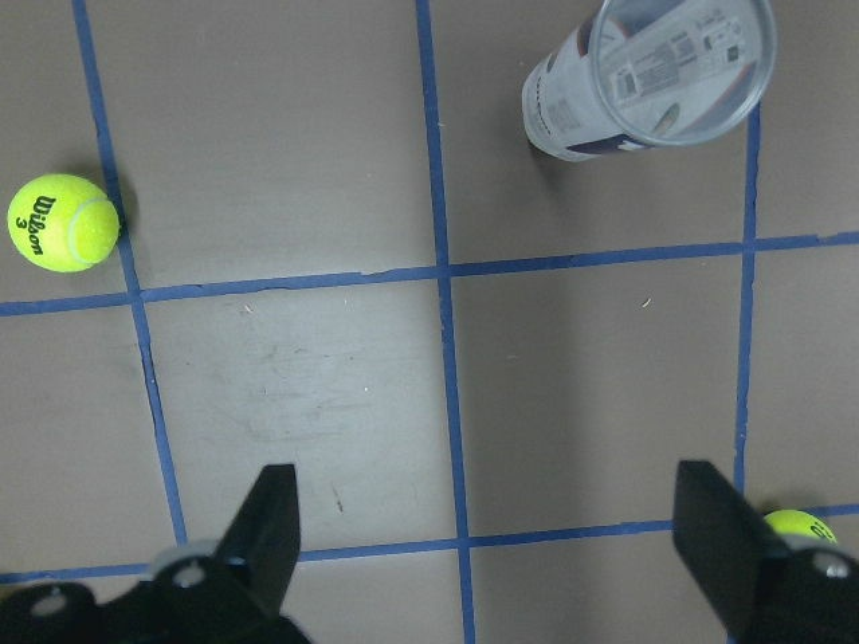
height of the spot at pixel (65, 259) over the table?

Approx. 50 millimeters.

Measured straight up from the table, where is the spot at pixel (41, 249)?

Approx. 58 millimeters.

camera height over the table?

Approx. 481 millimeters.

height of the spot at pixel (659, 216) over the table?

Approx. 0 millimeters.

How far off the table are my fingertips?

Approx. 336 millimeters.

